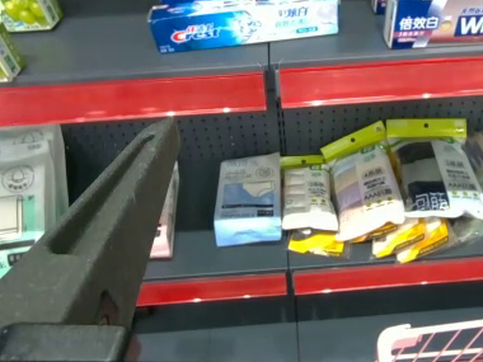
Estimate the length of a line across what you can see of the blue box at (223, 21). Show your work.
True span ≈ 19.4 cm
Opposite edges: (151, 30), (337, 9)
Span in the image = sqrt((337 - 151)^2 + (30 - 9)^2) = 187 px
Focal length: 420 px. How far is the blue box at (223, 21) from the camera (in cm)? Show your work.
Depth = focal length * true span / span in the image = 420 * 19.4 / 187 = 43.6 cm
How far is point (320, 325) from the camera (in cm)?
104.1
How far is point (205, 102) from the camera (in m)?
0.43
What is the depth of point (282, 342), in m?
1.01
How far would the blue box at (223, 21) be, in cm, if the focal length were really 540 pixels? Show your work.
Depth = focal length * true span / span in the image = 540 * 19.4 / 187 = 56.0 cm
